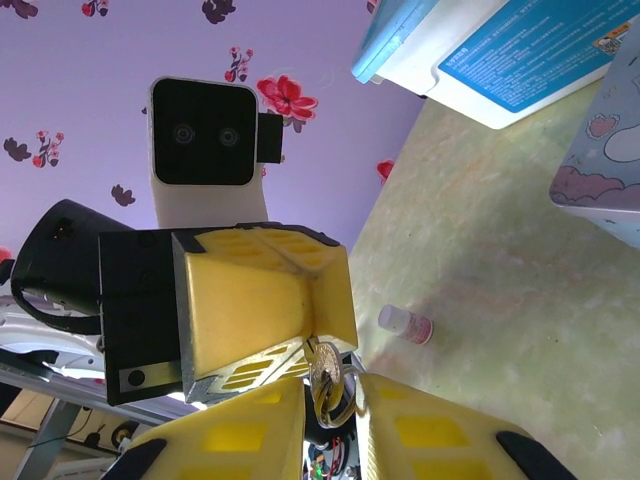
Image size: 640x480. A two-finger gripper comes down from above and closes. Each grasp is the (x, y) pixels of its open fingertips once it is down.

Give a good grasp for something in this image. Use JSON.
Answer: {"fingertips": [[401, 348], [418, 304]]}

